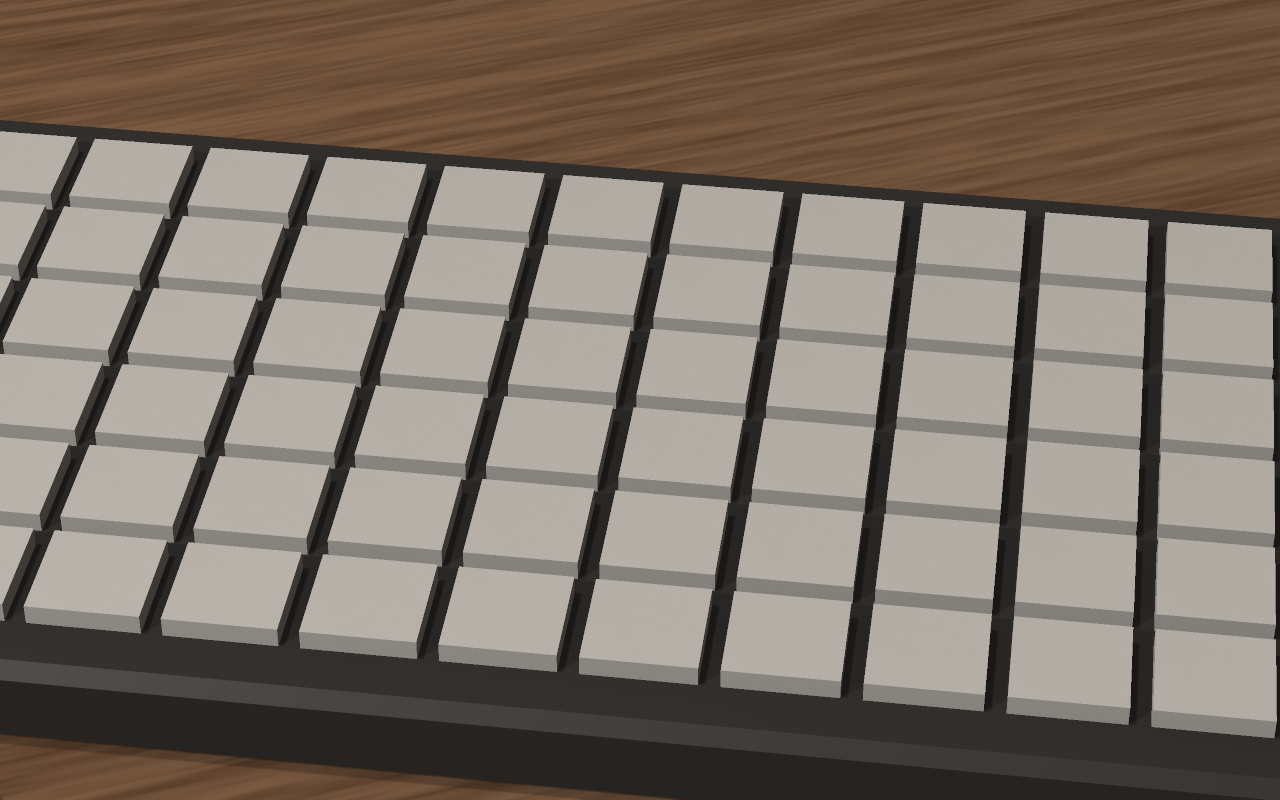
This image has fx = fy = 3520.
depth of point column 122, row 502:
49.4 cm
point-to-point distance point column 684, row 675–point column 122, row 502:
8.6 cm
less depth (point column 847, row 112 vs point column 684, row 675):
point column 684, row 675
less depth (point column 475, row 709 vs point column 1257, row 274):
point column 475, row 709
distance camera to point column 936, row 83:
60.9 cm
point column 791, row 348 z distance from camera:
52.2 cm
